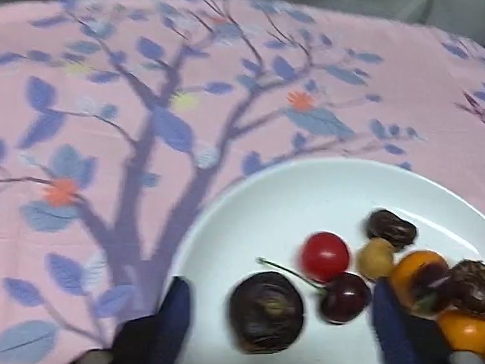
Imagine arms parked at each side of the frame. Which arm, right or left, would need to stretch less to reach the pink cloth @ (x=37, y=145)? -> Left.
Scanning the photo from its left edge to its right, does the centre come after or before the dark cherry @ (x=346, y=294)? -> Before.
